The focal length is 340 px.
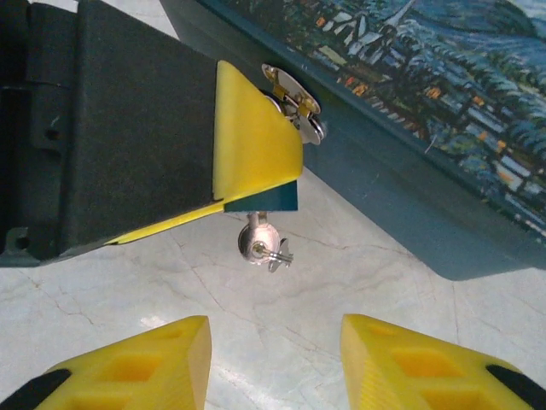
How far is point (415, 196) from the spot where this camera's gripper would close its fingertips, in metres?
0.060

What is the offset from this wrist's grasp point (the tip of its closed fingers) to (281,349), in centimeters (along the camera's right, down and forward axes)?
(0.5, 4.0, 8.2)

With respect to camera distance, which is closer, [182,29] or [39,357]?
[182,29]

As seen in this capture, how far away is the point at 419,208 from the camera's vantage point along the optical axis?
109mm

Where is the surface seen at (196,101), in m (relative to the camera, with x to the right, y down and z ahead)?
(-0.017, -0.025, 0.079)

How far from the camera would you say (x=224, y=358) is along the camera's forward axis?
18.2 cm

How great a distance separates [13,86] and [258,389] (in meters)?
0.167

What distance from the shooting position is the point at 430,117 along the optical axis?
0.086 meters

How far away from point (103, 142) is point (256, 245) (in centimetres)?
5.4

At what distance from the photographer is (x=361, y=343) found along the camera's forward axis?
0.239 feet

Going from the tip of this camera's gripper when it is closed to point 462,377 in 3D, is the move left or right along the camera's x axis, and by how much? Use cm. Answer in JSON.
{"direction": "right", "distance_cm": 3.4}

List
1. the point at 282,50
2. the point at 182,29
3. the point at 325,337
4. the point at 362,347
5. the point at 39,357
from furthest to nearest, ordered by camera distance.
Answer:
the point at 39,357 → the point at 325,337 → the point at 182,29 → the point at 282,50 → the point at 362,347

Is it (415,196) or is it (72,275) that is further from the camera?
(72,275)

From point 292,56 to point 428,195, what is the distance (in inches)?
2.20

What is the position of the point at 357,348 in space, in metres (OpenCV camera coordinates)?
(0.020, 0.032, 0.075)

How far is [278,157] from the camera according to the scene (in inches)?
3.71

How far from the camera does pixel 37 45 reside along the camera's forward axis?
0.075m

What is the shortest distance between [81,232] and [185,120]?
34 millimetres

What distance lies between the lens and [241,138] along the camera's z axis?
0.082 meters

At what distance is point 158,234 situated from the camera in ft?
0.667

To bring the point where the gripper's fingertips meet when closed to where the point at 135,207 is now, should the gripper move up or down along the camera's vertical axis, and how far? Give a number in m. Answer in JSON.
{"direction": "up", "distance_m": 0.035}

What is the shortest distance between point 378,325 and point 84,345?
196 millimetres

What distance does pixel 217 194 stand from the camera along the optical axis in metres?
0.079

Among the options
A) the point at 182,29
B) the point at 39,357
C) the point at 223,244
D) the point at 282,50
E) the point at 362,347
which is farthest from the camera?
the point at 39,357

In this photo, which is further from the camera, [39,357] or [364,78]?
[39,357]

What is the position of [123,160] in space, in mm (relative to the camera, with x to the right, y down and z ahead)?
(-32, -10, 74)

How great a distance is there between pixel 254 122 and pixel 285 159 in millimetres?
16
